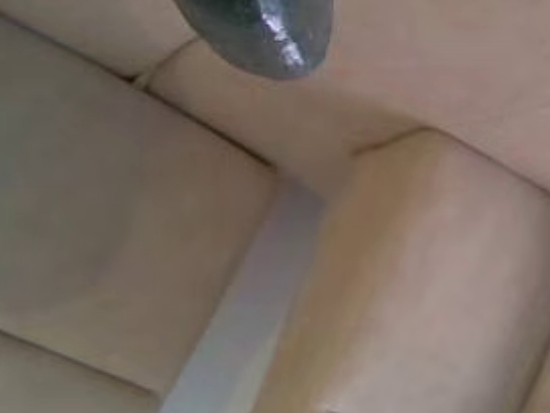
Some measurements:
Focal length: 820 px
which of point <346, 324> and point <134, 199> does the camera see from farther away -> I'd go with point <134, 199>.
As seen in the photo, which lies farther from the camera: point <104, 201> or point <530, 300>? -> Point <104, 201>, it's more distant.
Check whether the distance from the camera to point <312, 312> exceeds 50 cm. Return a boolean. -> True
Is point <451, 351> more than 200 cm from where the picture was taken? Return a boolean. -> False
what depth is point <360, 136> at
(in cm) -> Looks like 105.9 cm.
